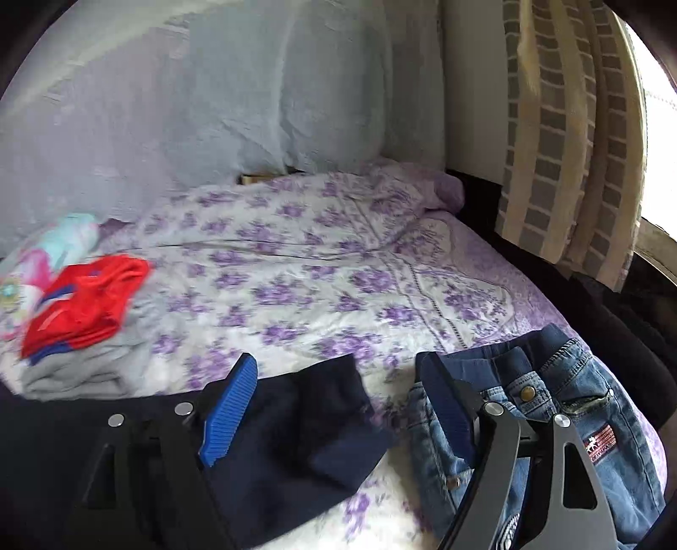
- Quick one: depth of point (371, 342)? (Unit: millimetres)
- 295 mm
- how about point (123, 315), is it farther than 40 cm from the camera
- no
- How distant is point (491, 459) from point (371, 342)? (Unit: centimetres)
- 25.0 cm
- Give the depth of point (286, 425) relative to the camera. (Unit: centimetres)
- 19.1 cm
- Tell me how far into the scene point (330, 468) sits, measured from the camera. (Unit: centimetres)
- 15.4 cm
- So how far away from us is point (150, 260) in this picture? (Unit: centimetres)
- 42.3 cm
